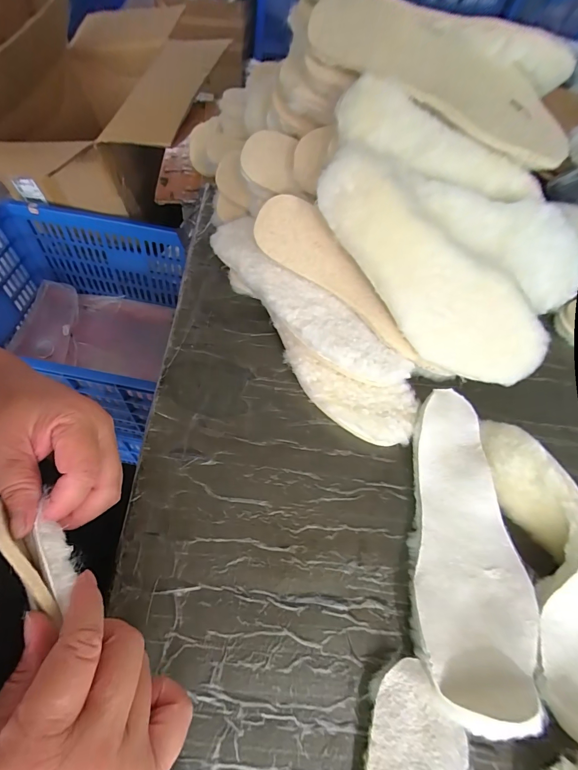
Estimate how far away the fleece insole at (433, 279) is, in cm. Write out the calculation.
Opposite edges: (339, 148), (516, 383)
Physical size ≈ 28.1 cm
Size in pixels = √((516 − 339)² + (383 − 148)²) = 294 px
Focal length ≈ 350 px
Depth = focal length × physical size / size in pixels = 350 × 28.1 / 294 = 33.5 cm
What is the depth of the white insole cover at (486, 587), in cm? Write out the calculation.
Opposite edges: (463, 396), (479, 736)
Physical size ≈ 29.7 cm
Size in pixels = √((479 − 463)² + (736 − 396)²) = 340 px
Depth = focal length × physical size / size in pixels = 350 × 29.7 / 340 = 30.6 cm
